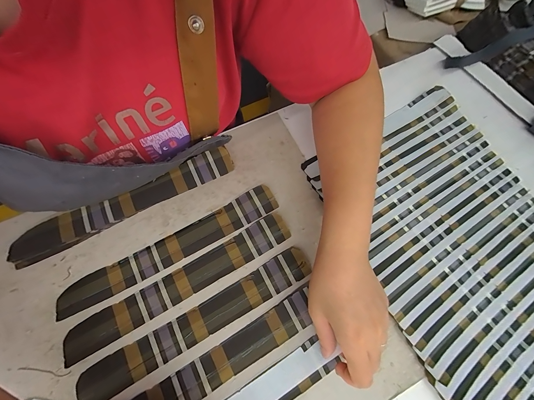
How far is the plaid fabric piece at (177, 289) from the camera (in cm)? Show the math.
Opposite edges: (64, 351), (284, 224)
Actual size ~ 29.0 cm
Size in the image = sqrt((284 - 64)**2 + (351 - 224)**2) = 254 px
Focal length ~ 240 px
Distance = focal length * actual size / size in the image = 240 * 29.0 / 254 = 27.4 cm
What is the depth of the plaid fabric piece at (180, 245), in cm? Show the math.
Opposite edges: (56, 309), (272, 195)
Actual size ~ 29.0 cm
Size in the image = sqrt((272 - 56)**2 + (309 - 195)**2) = 244 px
Distance = focal length * actual size / size in the image = 240 * 29.0 / 244 = 28.5 cm
